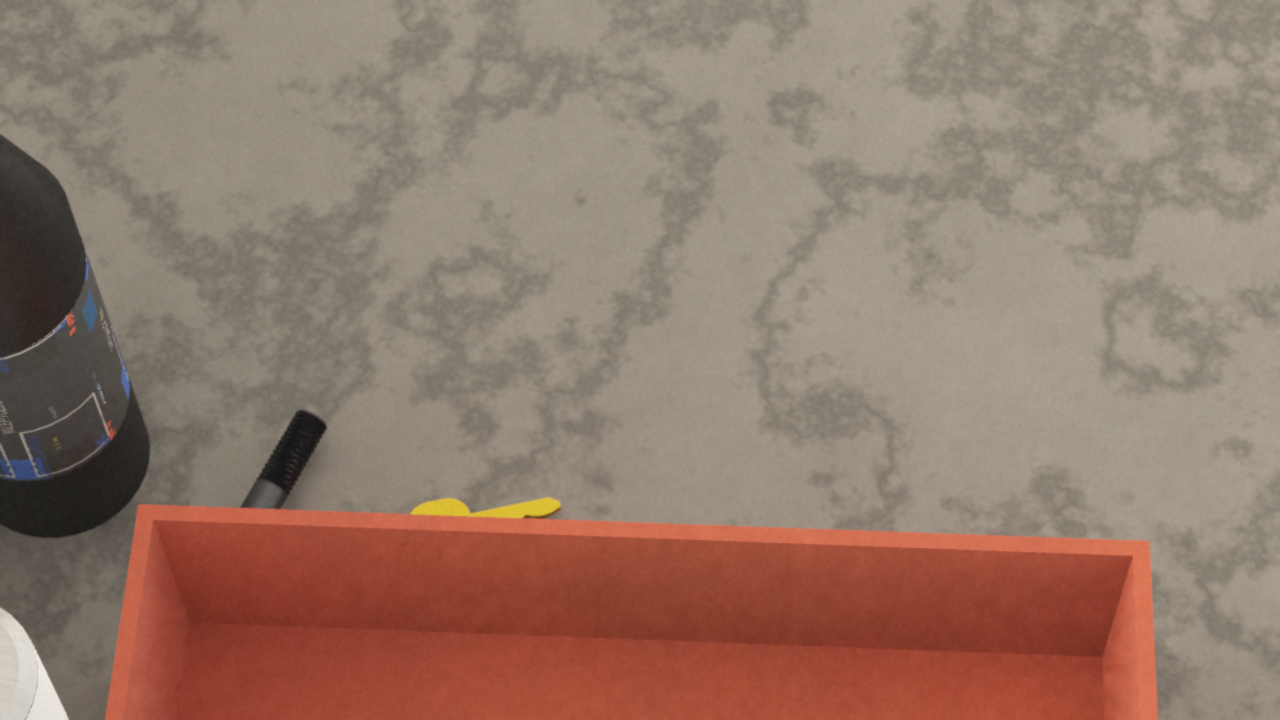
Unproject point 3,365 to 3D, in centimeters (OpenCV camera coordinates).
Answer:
(-18.6, 0.2, 83.2)

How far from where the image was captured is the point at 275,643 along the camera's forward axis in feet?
2.964

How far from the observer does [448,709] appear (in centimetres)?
89.1

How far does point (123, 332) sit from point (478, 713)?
0.621 feet

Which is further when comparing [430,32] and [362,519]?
[430,32]

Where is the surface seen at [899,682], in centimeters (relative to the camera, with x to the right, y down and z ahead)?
(8.2, 10.1, 89.3)

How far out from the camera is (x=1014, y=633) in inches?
34.82

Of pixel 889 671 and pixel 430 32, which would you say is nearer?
pixel 889 671

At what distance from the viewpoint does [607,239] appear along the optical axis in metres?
0.982

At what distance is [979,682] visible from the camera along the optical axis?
0.893m

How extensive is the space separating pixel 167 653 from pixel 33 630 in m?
0.061

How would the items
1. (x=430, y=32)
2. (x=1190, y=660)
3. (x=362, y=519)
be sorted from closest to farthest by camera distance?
1. (x=362, y=519)
2. (x=1190, y=660)
3. (x=430, y=32)

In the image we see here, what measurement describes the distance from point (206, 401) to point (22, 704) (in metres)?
0.213

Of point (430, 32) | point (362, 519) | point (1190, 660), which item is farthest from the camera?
point (430, 32)

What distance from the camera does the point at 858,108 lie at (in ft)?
3.307

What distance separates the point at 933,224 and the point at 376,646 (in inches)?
9.62

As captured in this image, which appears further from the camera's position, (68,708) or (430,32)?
(430,32)

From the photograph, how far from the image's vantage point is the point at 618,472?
3.070 ft

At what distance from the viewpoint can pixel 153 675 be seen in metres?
0.854

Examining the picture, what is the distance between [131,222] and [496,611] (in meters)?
0.208

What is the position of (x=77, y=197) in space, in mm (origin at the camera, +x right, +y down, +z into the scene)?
(-197, -57, 994)

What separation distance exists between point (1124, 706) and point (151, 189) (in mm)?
386

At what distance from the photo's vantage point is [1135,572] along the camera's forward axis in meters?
0.831
